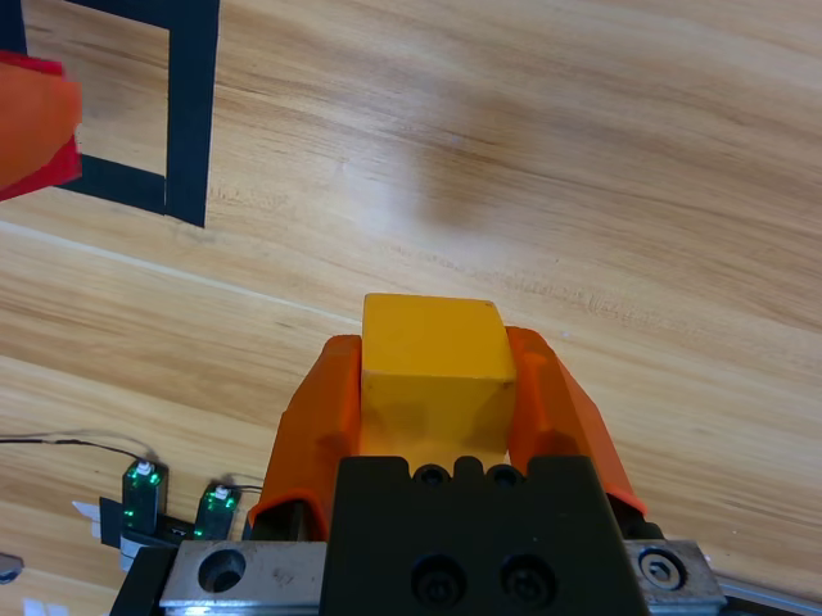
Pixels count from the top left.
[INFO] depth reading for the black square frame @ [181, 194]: 239 mm
